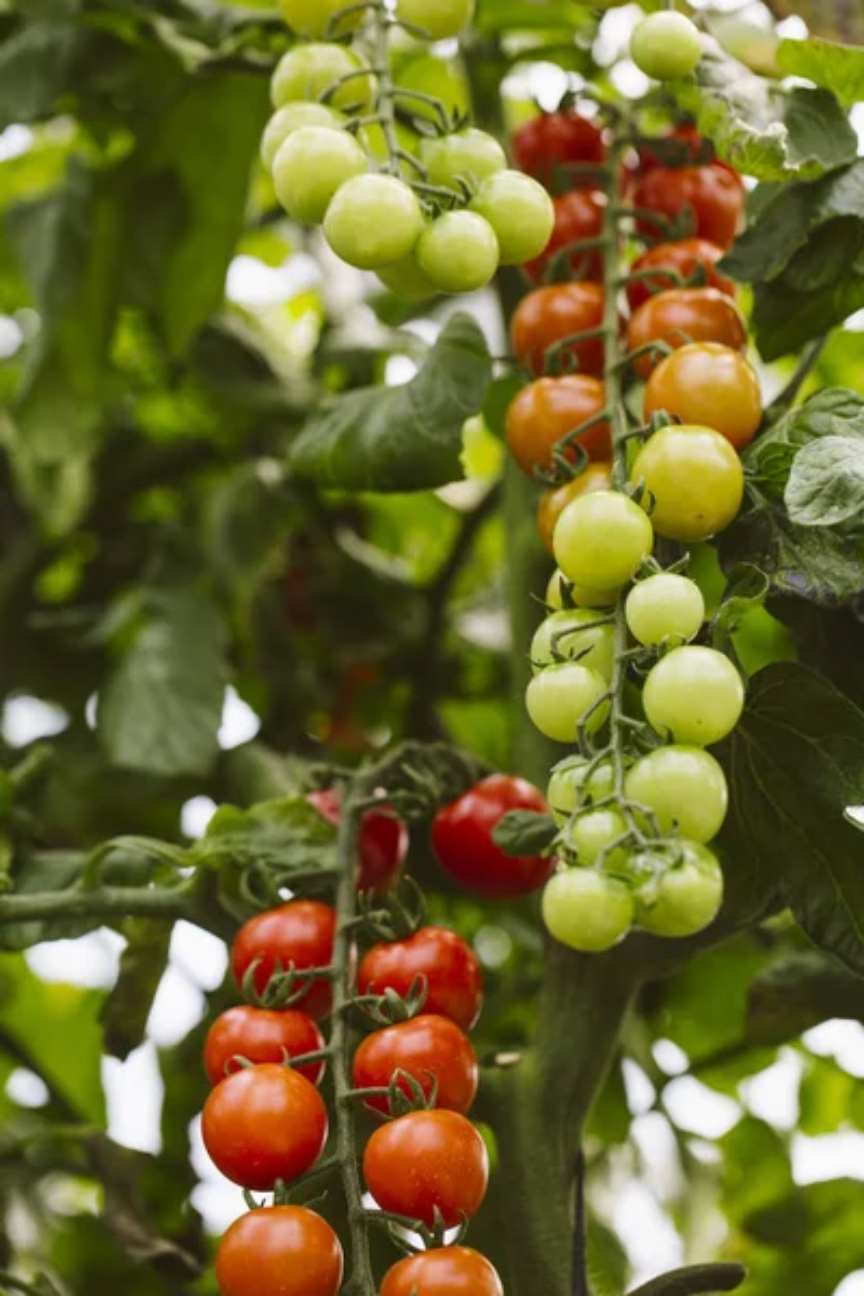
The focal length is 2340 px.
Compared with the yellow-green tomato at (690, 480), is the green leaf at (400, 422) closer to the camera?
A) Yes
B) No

B

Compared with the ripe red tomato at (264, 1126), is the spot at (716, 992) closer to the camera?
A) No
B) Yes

A

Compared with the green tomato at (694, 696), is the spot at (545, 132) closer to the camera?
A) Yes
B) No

B

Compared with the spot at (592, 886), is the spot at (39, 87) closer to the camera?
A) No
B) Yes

A

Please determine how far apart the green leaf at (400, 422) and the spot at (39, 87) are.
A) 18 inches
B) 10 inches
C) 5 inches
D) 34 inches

B

